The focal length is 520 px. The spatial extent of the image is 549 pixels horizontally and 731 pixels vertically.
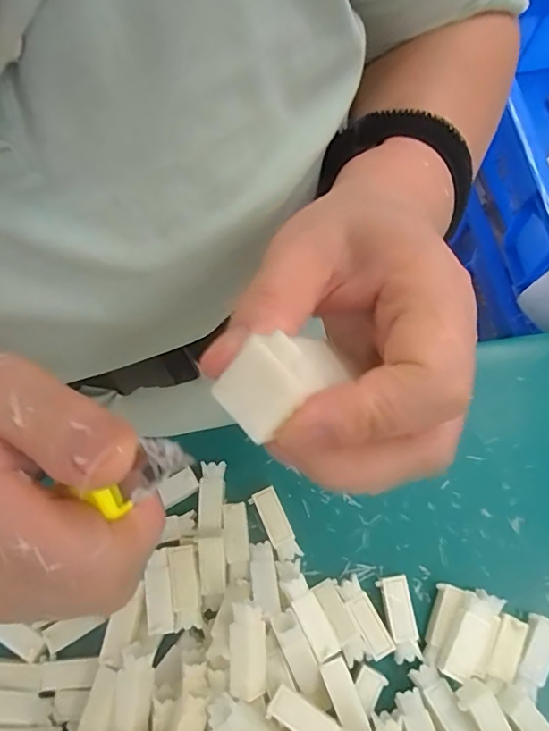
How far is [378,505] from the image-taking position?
17.66 inches

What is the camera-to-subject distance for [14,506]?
13.1 cm

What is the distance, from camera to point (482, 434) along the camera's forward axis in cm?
47.1

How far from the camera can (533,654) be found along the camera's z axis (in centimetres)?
39.4

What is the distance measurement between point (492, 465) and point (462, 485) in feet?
0.111

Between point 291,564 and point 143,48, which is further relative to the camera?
point 291,564

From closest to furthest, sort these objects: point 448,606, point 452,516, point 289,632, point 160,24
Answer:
point 160,24, point 289,632, point 448,606, point 452,516

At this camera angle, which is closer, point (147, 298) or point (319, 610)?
point (147, 298)

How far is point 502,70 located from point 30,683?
0.510 meters

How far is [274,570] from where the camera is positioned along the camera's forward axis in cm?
41.7

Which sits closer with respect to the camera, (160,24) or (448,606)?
(160,24)

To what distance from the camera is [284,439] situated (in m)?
0.128

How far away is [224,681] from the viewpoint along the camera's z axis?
37.1 centimetres

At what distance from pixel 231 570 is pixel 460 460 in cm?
22.4

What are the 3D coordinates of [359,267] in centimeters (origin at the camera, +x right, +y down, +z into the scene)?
(2.5, -2.9, 15.0)

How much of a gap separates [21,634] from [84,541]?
1.155 feet

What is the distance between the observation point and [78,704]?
386 mm

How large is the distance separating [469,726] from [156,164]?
0.410m

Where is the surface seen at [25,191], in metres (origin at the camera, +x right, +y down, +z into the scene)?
(-0.086, -0.060, 0.177)

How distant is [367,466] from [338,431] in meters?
0.016

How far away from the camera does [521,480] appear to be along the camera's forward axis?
45.5 centimetres

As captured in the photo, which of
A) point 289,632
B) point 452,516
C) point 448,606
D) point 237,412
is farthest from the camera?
point 452,516

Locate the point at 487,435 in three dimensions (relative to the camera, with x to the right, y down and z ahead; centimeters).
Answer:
(19.5, 6.4, 47.0)
